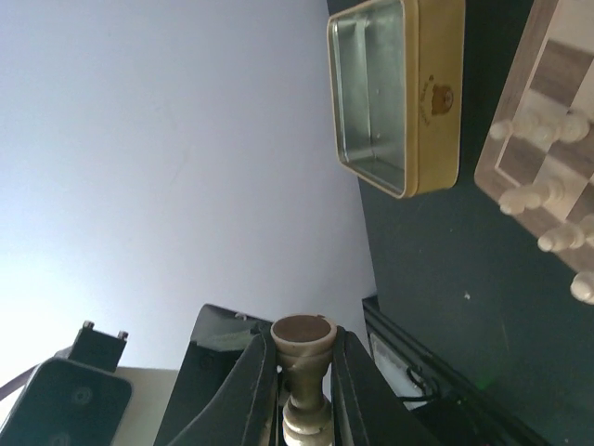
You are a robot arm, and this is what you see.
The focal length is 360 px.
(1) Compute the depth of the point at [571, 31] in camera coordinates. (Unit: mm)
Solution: Maybe 196 millimeters.
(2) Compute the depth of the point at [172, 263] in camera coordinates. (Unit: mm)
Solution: Maybe 635 millimeters.
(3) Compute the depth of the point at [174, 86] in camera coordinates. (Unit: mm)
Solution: Maybe 603 millimeters.
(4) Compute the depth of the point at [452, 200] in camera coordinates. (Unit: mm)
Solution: Maybe 372 millimeters.
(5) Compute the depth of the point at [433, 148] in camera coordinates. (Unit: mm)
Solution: Maybe 335 millimeters.
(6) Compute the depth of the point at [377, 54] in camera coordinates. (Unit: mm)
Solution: Maybe 452 millimeters.
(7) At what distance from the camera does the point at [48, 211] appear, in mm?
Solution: 583 millimeters from the camera.
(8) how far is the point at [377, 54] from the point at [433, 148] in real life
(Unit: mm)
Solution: They're about 185 millimeters apart.
